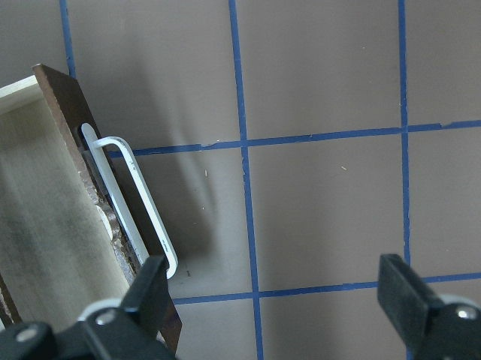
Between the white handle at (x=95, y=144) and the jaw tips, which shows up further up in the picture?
The white handle at (x=95, y=144)
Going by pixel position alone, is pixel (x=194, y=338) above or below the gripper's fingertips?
Below
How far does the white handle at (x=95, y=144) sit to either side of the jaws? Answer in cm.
16.9 left
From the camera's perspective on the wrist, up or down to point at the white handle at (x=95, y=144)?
up
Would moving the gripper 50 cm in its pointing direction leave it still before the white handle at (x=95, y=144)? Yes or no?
No
